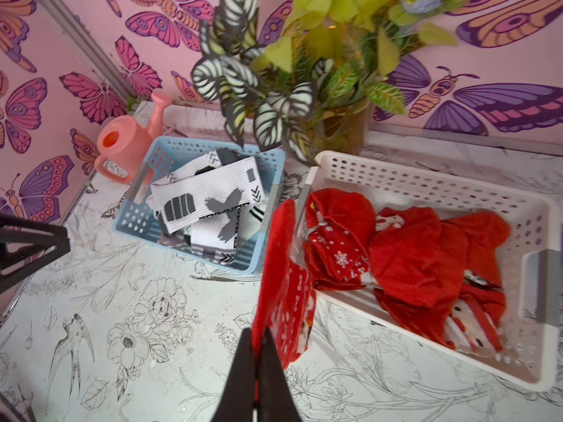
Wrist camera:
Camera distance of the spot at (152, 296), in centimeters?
~43.8 centimeters.
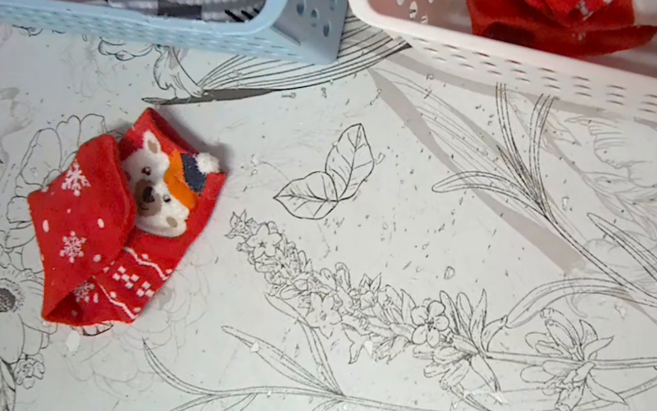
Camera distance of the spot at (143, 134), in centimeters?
~37.2 centimeters.
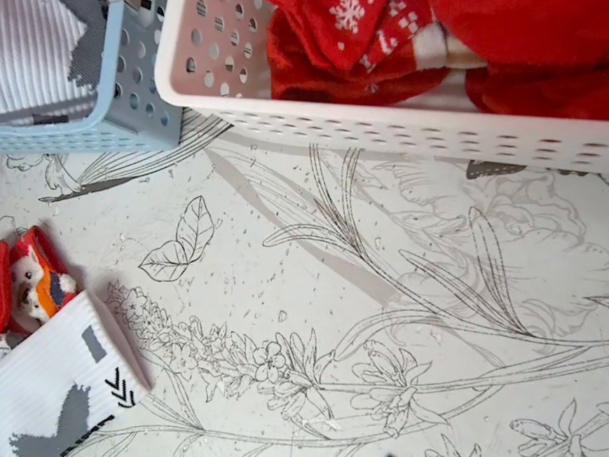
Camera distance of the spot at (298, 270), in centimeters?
~28.2 centimeters.
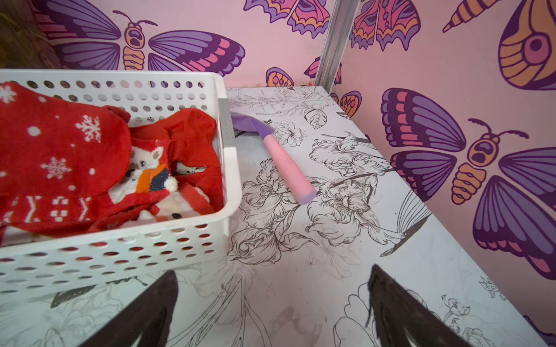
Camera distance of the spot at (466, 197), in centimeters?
~24.9 centimeters.
